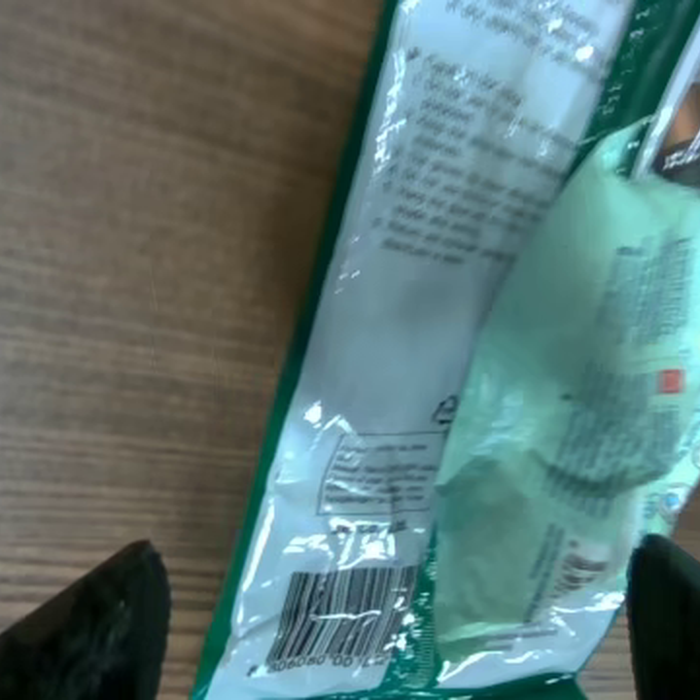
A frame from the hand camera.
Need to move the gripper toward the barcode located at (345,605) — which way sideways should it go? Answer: left
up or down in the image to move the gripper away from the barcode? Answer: up
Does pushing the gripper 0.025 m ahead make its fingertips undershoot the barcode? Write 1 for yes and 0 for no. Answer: 1
